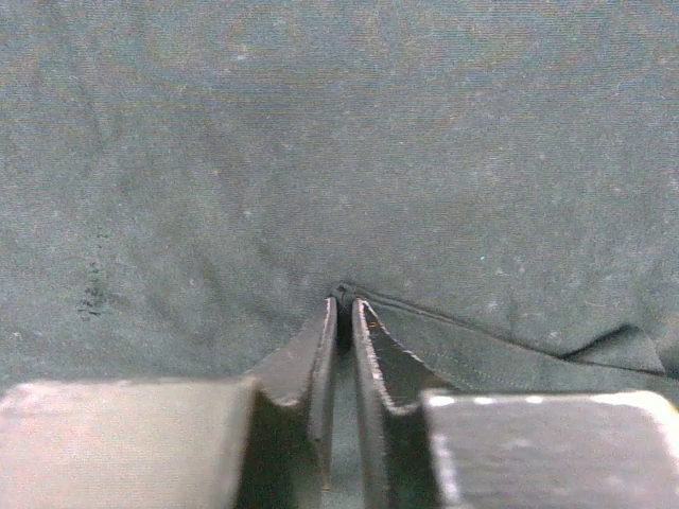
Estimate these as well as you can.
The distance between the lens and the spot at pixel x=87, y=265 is 141 millimetres.
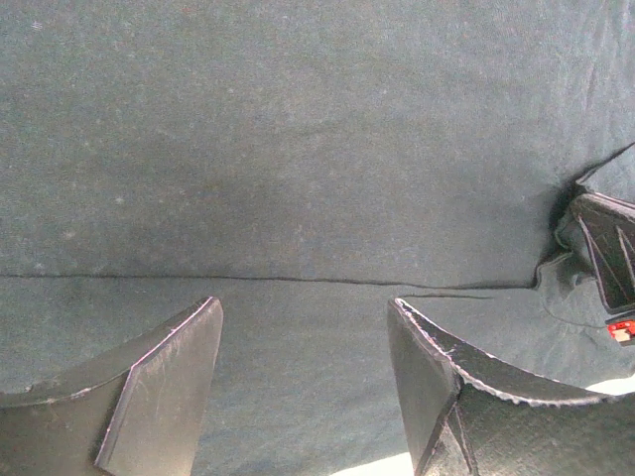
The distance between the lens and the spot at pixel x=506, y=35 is 226 millimetres.
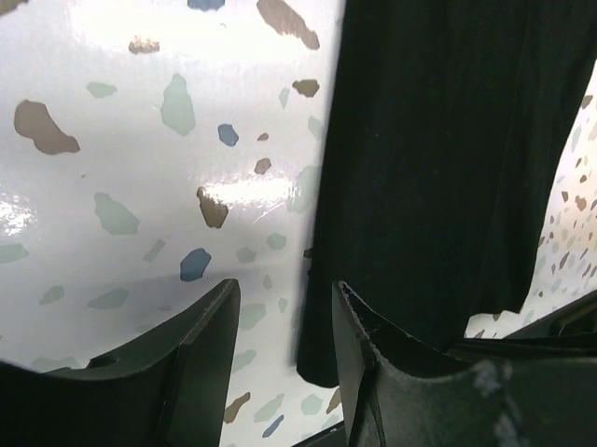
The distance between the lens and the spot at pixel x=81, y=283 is 133 millimetres.
